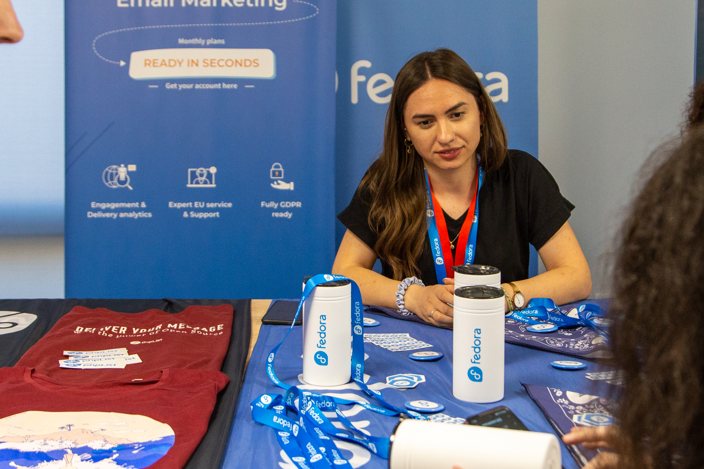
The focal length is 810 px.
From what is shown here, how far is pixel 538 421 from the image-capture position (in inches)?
51.7

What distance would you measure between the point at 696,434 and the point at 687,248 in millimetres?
178

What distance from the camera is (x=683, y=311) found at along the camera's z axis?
0.73m

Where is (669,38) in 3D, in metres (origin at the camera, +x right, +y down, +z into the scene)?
(1.56, -0.96, 3.92)

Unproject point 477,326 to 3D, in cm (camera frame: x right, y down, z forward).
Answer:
(22, 16, 141)

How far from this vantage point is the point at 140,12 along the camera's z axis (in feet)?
11.2

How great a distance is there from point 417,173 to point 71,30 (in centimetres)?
171

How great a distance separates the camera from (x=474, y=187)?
2620 mm

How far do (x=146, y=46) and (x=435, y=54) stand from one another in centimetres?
140

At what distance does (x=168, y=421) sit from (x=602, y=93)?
10.5 feet

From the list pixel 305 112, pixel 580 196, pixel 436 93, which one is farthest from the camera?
pixel 580 196

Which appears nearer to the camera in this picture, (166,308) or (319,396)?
(319,396)

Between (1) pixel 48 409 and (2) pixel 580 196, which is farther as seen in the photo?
(2) pixel 580 196

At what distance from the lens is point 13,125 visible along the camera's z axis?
4.23 metres

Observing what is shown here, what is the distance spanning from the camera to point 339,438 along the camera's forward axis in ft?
4.12

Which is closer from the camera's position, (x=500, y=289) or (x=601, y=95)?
(x=500, y=289)

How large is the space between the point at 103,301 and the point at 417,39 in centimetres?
186

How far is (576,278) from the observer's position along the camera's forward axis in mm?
2281

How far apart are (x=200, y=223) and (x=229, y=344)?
1.70 meters

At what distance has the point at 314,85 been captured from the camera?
11.1ft

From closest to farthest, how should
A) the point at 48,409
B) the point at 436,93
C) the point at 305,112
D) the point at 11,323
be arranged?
the point at 48,409
the point at 11,323
the point at 436,93
the point at 305,112

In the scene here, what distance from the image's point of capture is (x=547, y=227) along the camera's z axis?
100 inches

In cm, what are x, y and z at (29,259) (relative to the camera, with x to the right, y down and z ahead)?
(-169, 13, 441)
